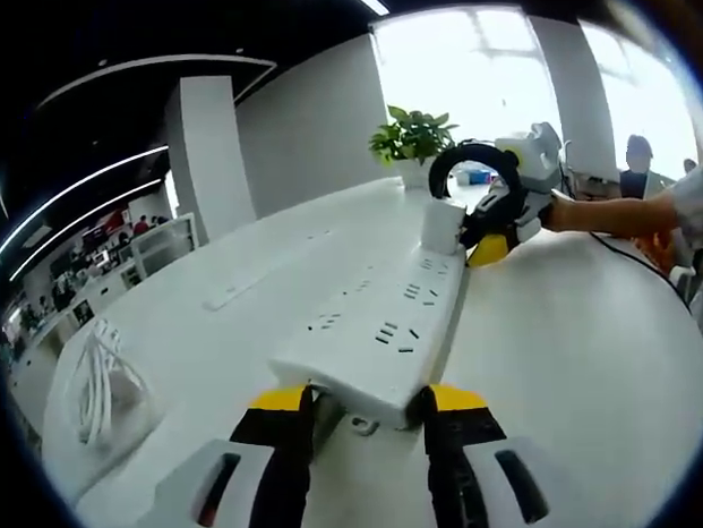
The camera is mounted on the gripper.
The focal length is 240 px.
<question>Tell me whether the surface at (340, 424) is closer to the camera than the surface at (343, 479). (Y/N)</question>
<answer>N.</answer>
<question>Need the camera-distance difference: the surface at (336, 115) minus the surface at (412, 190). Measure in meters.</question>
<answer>1.420 m.</answer>
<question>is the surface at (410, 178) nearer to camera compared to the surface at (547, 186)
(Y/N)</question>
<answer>N.</answer>
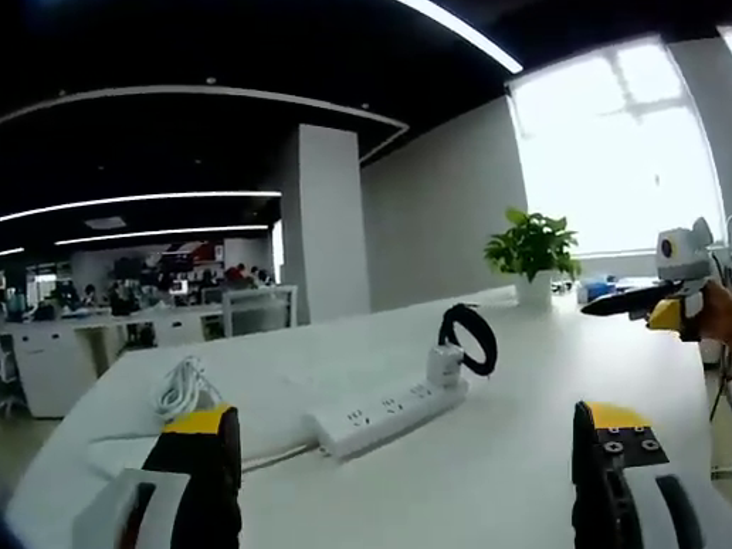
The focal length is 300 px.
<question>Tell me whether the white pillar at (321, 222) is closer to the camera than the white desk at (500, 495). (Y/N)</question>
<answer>N.</answer>
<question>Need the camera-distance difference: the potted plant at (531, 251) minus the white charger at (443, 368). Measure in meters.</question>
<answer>0.554 m.</answer>
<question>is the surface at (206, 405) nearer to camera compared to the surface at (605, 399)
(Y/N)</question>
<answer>N.</answer>
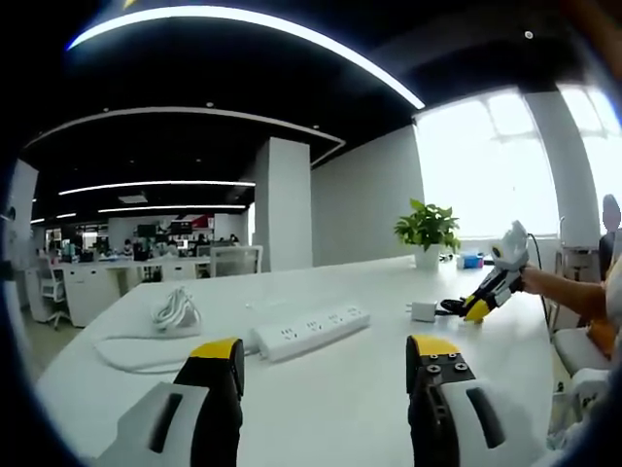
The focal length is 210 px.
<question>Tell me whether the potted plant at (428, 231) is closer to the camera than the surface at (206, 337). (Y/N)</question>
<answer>N.</answer>
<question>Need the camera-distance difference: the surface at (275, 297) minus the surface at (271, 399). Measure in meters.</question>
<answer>0.429 m.</answer>
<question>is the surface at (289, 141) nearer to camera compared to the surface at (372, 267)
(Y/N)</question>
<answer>N.</answer>
